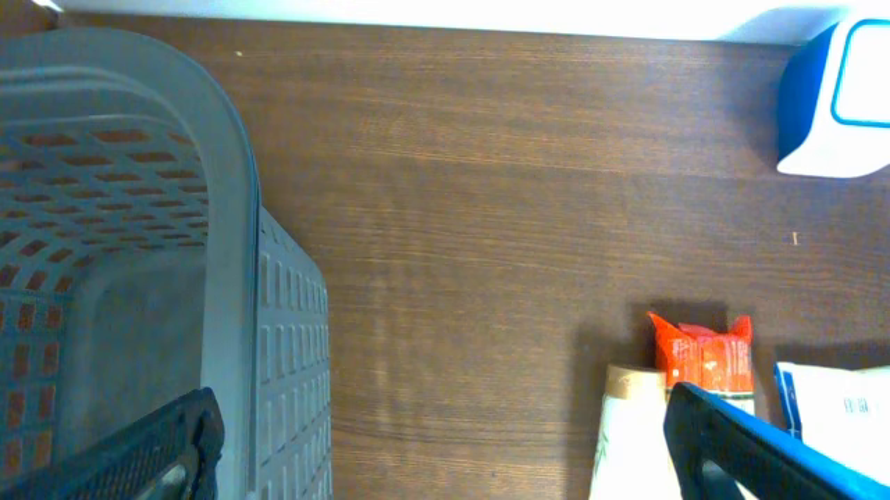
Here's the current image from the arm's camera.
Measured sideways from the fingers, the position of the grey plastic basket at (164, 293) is 27.1 cm to the left.
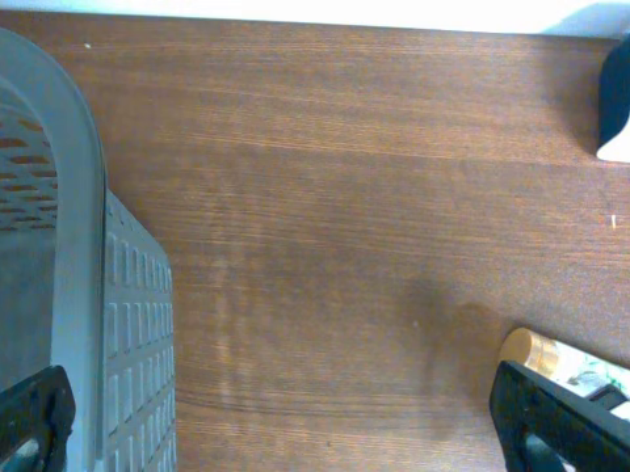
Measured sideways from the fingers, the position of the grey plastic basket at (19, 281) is 27.0 cm to the left.
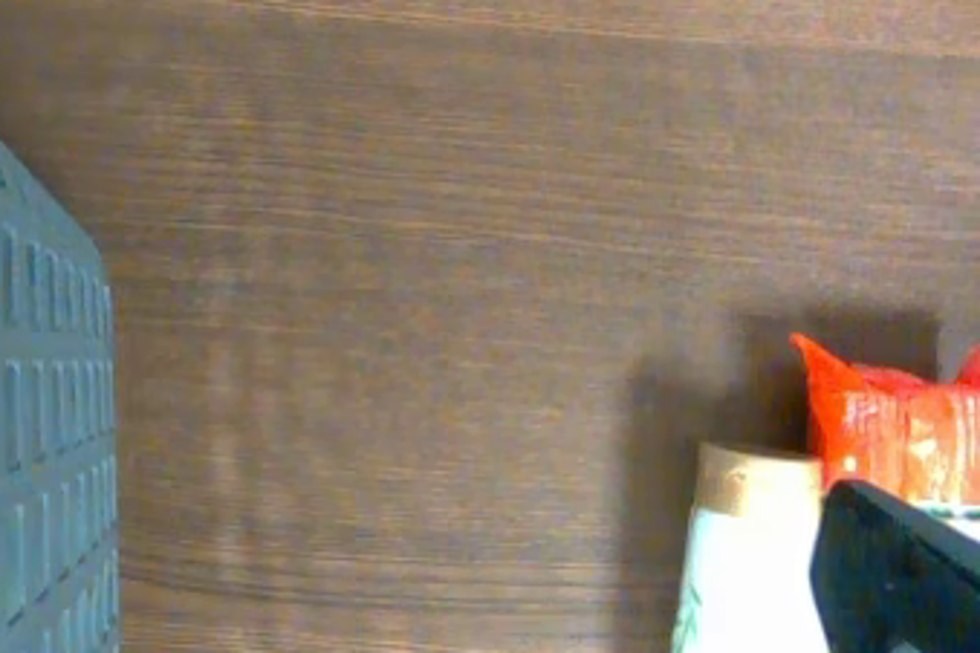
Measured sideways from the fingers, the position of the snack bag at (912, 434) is 22.2 cm to the right.
